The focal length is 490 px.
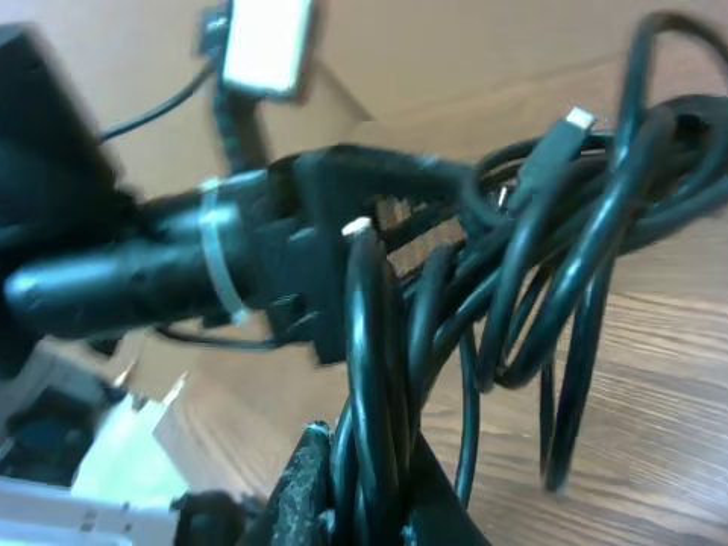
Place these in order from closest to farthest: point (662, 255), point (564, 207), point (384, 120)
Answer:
point (564, 207)
point (662, 255)
point (384, 120)

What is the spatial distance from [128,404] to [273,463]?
2774 millimetres

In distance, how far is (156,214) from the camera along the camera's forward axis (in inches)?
7.82

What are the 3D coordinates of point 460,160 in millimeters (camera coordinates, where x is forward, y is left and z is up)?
(778, -154, 180)

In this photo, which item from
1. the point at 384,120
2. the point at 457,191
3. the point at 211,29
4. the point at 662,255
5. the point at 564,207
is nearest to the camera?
the point at 564,207

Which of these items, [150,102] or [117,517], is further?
[150,102]

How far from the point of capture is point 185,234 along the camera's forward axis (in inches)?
7.57

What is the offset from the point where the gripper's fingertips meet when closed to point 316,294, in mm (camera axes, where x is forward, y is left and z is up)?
(64, 19, 27)

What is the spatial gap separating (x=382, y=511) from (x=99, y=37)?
3.371 feet

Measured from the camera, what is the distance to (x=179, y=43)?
93.9 centimetres

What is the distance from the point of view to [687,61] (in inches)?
22.49

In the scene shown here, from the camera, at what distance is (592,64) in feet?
2.28

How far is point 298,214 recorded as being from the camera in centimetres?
16.1

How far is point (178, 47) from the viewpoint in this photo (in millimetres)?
941

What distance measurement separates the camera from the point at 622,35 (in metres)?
0.64

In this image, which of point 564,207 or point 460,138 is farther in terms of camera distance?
point 460,138

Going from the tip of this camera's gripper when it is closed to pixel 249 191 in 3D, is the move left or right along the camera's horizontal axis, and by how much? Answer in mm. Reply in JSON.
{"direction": "left", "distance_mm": 41}

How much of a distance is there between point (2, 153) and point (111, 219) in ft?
0.15

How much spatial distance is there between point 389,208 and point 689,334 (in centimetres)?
35.5

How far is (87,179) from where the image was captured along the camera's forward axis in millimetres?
178

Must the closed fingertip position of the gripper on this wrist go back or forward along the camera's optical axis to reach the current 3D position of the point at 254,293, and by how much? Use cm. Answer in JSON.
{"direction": "forward", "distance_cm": 10.0}

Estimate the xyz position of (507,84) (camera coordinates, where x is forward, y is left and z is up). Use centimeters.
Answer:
(81.8, -24.3, 31.9)

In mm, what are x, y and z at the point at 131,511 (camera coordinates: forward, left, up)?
(410, 191, -196)

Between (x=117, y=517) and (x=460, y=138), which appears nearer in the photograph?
(x=117, y=517)

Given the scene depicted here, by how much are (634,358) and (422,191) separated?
0.36 meters

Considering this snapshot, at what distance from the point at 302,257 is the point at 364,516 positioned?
0.10m

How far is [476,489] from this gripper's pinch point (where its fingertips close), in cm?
40.1
